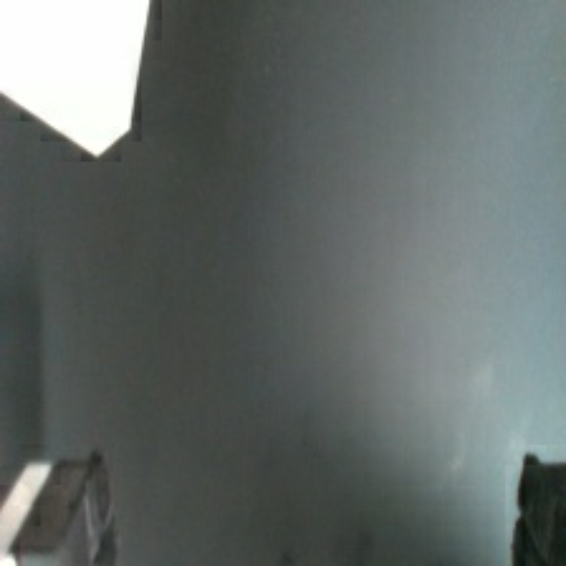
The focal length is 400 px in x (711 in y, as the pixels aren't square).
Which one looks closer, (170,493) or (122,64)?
(122,64)

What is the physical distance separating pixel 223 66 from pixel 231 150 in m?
0.018

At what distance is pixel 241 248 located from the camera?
6.47 inches

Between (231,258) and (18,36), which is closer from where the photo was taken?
(18,36)

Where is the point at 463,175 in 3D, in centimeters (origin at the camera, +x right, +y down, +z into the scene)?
(7.2, -2.4, 16.3)

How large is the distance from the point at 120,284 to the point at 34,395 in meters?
0.049

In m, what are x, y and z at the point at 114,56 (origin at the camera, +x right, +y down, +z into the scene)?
(-0.053, -0.039, 0.124)

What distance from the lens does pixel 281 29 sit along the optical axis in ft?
0.489

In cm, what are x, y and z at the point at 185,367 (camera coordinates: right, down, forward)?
(-4.4, 2.2, 17.3)

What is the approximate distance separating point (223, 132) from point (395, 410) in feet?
0.335

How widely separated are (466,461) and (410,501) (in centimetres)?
2.8

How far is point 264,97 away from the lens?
0.504 feet

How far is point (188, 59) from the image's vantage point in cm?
15.0

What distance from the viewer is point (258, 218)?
0.162m

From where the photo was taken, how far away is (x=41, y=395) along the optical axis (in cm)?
17.3

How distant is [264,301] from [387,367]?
0.058m

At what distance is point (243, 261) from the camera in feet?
0.543

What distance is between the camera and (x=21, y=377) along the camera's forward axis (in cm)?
17.1

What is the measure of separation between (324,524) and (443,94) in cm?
12.0

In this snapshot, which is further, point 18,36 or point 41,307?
point 41,307

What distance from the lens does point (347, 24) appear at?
15.0cm
